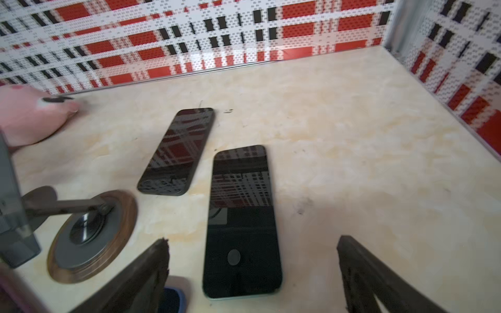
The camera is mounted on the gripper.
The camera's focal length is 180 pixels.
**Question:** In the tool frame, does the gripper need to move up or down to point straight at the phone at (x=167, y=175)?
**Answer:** down

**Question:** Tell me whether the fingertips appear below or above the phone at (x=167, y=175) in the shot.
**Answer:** below

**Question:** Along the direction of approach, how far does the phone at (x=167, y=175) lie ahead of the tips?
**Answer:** approximately 132 millimetres

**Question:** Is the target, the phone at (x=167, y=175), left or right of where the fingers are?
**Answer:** left

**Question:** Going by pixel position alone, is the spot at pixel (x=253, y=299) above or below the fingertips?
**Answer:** below

